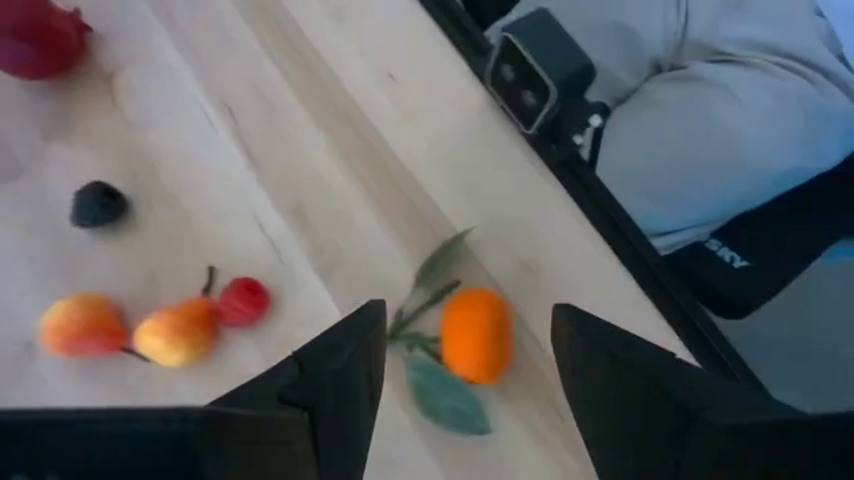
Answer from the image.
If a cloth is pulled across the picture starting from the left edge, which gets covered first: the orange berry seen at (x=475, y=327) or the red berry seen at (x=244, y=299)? the red berry
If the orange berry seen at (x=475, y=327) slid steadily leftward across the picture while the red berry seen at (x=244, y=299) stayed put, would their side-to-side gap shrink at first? yes
